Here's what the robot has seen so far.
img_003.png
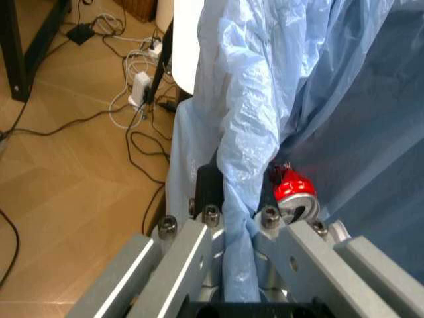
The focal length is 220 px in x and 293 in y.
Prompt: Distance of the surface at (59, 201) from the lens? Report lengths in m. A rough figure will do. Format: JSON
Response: {"result_m": 0.87}

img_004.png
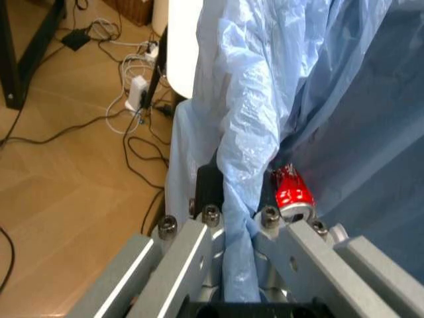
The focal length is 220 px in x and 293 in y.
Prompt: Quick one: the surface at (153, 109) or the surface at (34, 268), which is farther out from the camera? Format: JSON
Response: {"result": "surface at (153, 109)"}

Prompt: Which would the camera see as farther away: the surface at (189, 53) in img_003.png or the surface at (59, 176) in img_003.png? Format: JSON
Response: {"result": "surface at (59, 176) in img_003.png"}

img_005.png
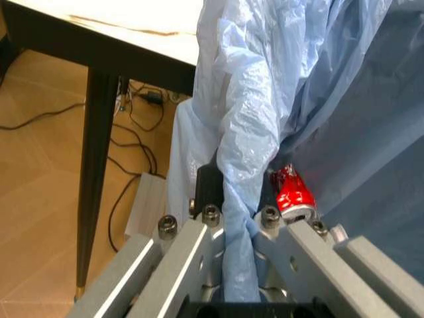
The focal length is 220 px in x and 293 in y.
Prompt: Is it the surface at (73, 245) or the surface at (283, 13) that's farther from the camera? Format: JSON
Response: {"result": "surface at (73, 245)"}

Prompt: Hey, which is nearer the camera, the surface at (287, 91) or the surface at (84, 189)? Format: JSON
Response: {"result": "surface at (287, 91)"}

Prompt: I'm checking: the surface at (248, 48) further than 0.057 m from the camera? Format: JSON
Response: {"result": true}

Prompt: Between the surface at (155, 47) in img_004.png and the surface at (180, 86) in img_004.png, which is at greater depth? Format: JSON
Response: {"result": "surface at (155, 47) in img_004.png"}

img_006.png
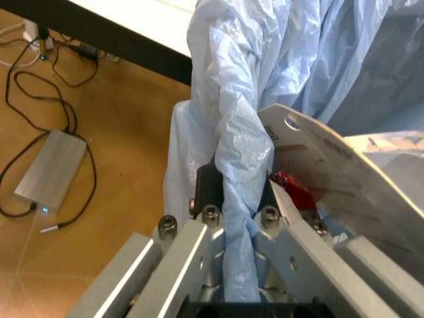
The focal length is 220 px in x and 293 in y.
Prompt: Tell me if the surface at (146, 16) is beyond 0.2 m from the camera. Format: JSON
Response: {"result": true}

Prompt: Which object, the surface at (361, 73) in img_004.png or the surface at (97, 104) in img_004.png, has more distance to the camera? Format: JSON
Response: {"result": "surface at (97, 104) in img_004.png"}

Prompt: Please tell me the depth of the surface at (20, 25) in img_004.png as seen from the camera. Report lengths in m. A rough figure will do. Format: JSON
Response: {"result_m": 1.23}

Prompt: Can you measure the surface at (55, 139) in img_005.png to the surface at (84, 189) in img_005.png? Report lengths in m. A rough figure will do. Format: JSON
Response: {"result_m": 0.71}

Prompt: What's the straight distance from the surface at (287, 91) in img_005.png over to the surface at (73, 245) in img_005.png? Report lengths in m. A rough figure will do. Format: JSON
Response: {"result_m": 0.93}

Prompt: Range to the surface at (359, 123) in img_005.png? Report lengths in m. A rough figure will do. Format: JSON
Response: {"result_m": 0.19}

